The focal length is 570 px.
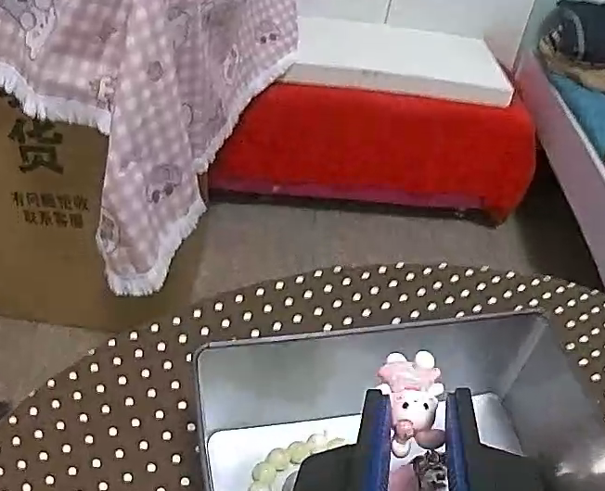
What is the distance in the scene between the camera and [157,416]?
0.251m

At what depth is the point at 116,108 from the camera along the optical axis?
2.203 ft

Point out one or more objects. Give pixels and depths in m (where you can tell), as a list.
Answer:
- small pink pig-shaped charm (413, 405): 0.123 m
- open rectangular silver metal tin (536, 384): 0.225 m
- pale green bead bracelet (272, 463)

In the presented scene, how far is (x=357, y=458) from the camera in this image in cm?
9.6

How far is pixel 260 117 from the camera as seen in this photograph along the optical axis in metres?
1.236

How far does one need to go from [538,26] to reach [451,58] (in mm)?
291

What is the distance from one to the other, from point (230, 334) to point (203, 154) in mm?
690

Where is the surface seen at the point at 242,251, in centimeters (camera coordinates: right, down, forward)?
(-14.0, 1.3, 133.3)

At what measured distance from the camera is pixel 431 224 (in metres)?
1.451

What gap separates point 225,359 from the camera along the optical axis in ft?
0.665

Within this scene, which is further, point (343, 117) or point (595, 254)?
point (343, 117)

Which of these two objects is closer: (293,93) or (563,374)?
(563,374)

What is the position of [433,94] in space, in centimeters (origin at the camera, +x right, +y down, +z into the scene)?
(28.6, -34.0, 123.3)

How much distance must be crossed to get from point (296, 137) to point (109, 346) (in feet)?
3.409

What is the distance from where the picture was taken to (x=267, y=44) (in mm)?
1156

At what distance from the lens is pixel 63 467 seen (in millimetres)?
226

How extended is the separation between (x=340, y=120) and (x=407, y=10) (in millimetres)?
431

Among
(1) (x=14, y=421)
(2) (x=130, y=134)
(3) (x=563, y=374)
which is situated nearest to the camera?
(3) (x=563, y=374)
